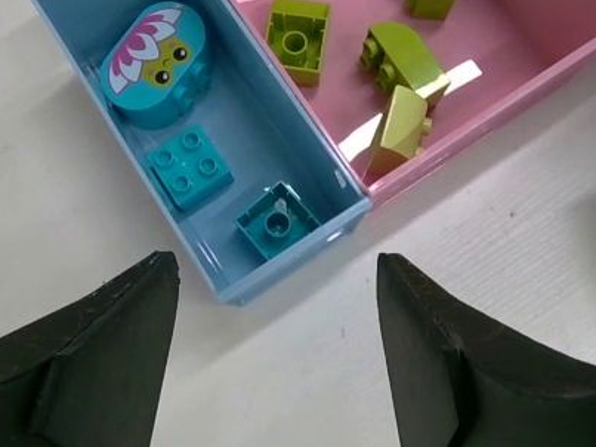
The camera sees the surface at (389,295) at a depth of 0.13 m.
Looking through the camera, the surface at (182,440) is about 0.29 m away.
The surface at (574,126) sits 0.32 m from the camera.
